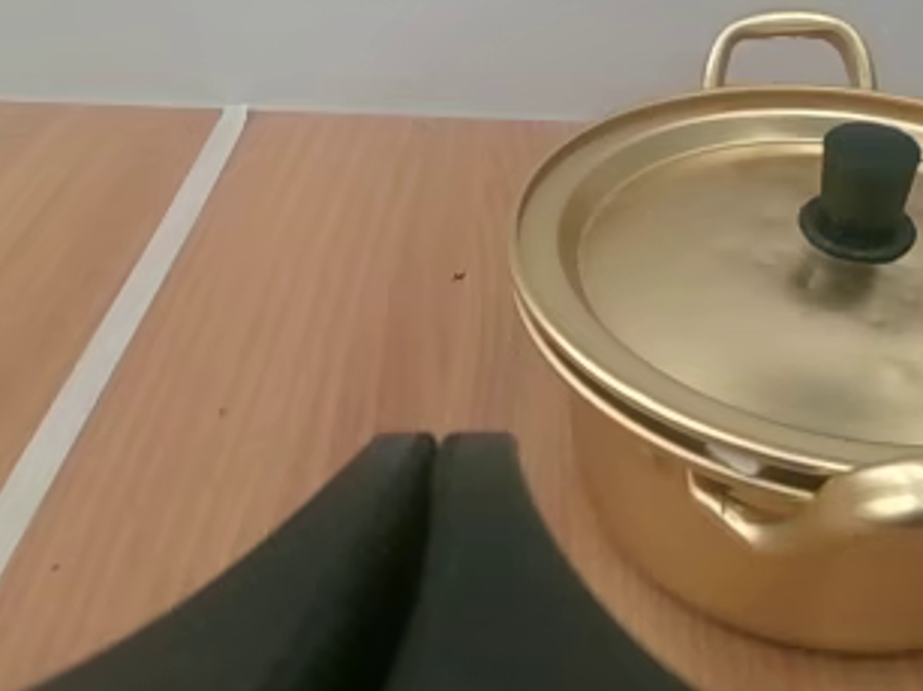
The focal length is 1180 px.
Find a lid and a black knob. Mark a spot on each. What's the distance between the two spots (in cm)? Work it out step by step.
Lid: at (834, 277), depth ~ 27.6 cm
Black knob: at (852, 217), depth ~ 27.7 cm
Offset across the image ~ 1.5 cm
Depth offset = 27.7 - 27.6 = 0.1 cm
Straight-line distance = sqrt(offset across the image**2 + depth offset**2) = sqrt(1.5**2 + 0.1**2) = 1.5 cm
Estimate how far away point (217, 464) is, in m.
0.318
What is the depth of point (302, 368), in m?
0.355
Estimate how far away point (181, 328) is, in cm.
36.9
